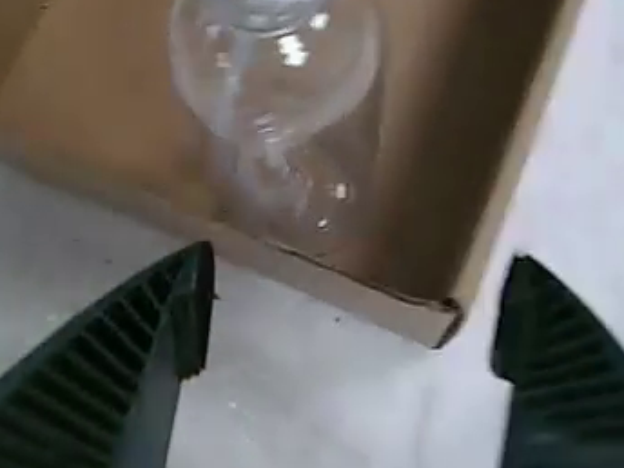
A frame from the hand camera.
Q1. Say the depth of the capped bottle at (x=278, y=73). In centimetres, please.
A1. around 14.4 cm

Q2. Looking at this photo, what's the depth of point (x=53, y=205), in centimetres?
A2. around 23.5 cm

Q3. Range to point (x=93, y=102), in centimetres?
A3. around 24.3 cm

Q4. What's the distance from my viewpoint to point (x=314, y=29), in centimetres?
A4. around 13.8 cm

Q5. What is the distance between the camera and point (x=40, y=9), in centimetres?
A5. around 25.0 cm

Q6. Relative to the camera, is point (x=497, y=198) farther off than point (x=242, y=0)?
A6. yes

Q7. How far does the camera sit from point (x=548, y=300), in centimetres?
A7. around 11.9 cm

